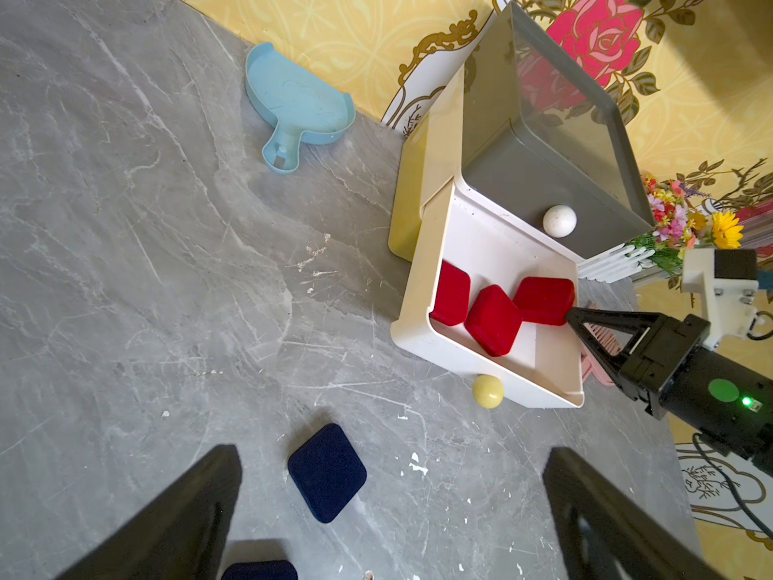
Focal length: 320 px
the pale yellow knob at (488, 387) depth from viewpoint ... 11 inches
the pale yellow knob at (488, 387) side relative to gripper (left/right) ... right
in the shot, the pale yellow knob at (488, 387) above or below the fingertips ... above
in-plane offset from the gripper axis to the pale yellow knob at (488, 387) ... right 4 inches; down 5 inches
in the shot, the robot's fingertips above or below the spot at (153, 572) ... above
